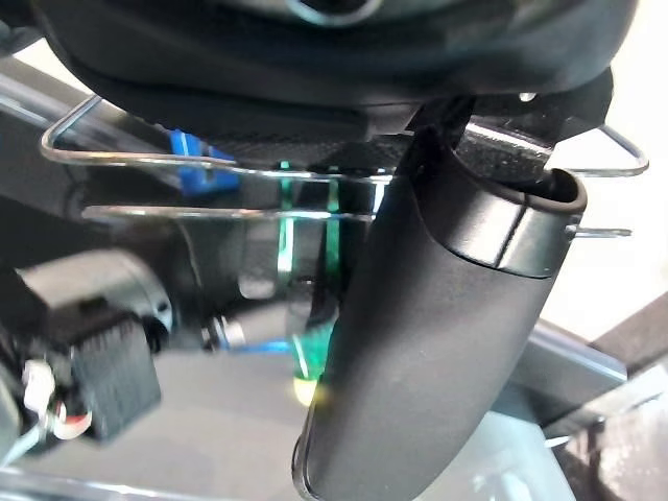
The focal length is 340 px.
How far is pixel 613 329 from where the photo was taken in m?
0.92

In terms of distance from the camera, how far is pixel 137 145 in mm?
513

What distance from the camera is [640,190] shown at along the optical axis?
0.66m

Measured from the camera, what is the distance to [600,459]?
0.96m

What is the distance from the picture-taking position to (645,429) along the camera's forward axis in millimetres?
916

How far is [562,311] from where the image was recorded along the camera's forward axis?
85.5 cm

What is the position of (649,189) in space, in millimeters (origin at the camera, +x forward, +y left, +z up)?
(660, -606, 117)

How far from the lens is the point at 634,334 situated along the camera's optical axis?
878 mm

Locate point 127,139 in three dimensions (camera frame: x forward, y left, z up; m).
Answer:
(0.510, 0.331, 0.166)

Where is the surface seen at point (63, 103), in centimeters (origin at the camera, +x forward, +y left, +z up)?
(48.2, 41.0, 21.0)

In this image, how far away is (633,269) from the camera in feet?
2.58

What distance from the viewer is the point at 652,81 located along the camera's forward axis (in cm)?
54.2
